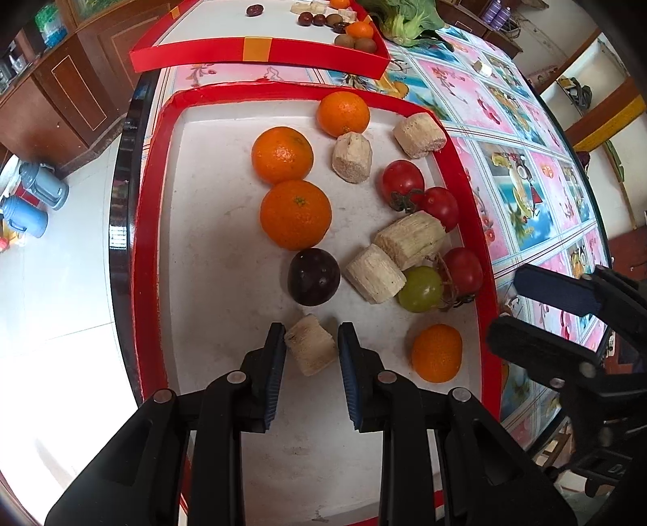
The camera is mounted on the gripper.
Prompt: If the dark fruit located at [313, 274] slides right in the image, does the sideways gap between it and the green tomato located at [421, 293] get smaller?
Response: Yes

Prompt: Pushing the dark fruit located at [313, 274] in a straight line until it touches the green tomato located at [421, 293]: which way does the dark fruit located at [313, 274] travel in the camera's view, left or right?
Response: Right

